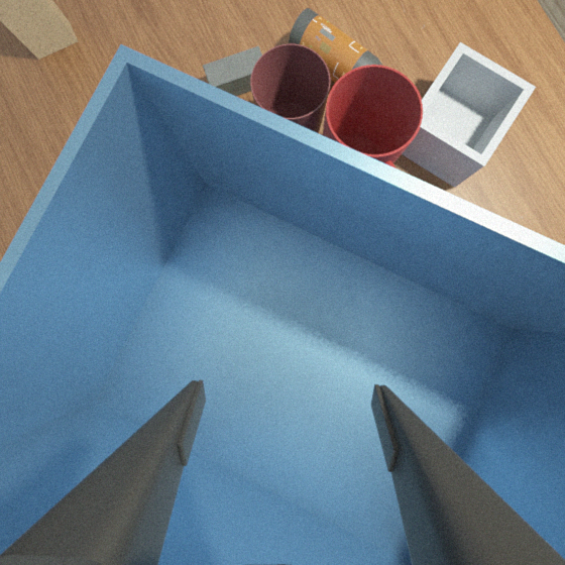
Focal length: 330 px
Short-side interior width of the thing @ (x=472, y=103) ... 7.2 cm
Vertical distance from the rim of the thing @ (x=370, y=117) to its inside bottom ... 10.0 cm
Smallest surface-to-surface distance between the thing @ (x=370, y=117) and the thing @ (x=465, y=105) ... 1.2 cm
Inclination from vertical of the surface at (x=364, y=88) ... 2 deg
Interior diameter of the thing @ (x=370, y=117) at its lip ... 8.0 cm
